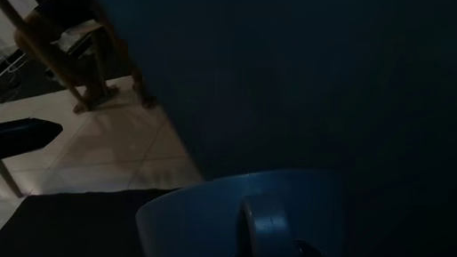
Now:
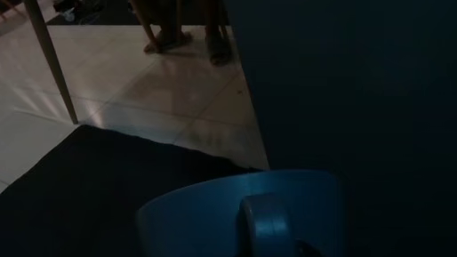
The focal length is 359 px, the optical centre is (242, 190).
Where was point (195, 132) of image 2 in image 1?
[145, 173]
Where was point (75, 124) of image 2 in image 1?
[20, 198]
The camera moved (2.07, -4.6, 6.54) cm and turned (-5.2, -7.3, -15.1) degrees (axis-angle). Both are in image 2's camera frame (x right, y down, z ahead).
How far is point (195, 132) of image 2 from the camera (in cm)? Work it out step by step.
In image 1: (145, 173)
Lens distortion: small
Corrected for the turn = (145, 173) rotated by (5.2, 7.3, 15.1) degrees = (203, 123)
Shift in y = 123 - 132 = -9 px, too small to triangulate
Estimated depth ≈ 124.4 cm
